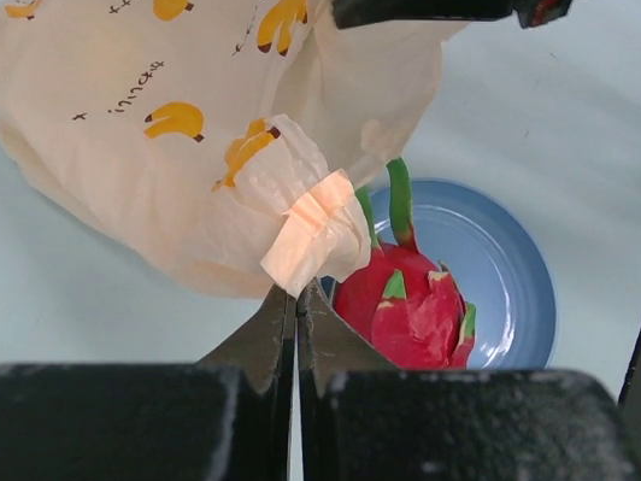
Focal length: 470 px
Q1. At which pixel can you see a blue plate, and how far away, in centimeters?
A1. (509, 256), 41.3cm

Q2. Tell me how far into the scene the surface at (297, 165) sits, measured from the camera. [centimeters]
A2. 13.9cm.

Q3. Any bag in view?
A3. Yep.

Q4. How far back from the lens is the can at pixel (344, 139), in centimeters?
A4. Not visible.

